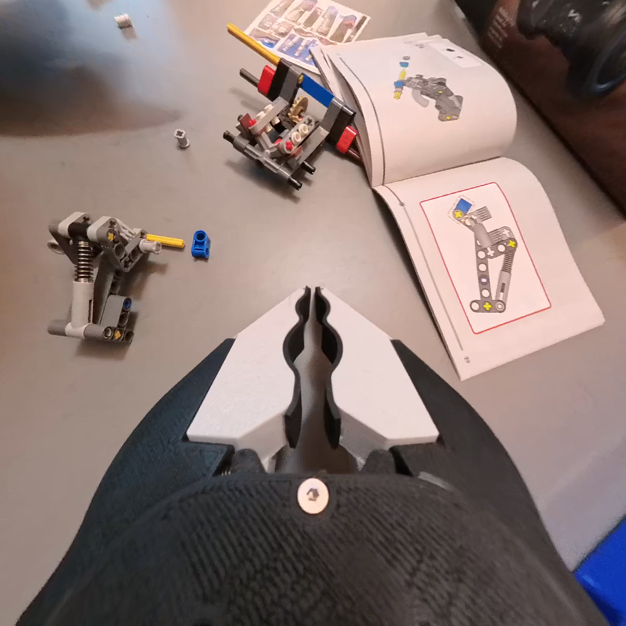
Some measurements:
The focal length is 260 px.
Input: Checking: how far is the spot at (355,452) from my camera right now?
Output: 73 mm
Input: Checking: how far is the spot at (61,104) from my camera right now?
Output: 178 mm
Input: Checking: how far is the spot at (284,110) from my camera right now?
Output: 172 mm
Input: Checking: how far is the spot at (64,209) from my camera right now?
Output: 159 mm
